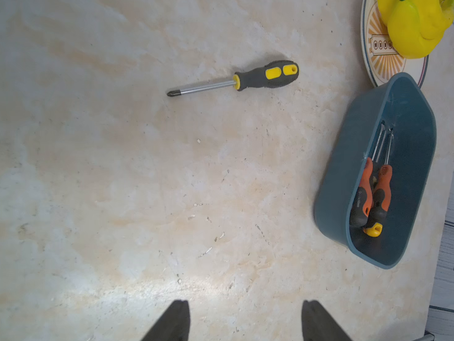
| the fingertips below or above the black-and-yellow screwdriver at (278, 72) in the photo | below |
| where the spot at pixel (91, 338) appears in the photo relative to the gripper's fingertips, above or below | below |
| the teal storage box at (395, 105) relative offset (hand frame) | 0.25 m to the right, then 0.05 m up, then 0.29 m forward |
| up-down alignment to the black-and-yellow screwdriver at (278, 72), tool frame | 0.09 m up |
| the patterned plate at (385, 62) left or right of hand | right |
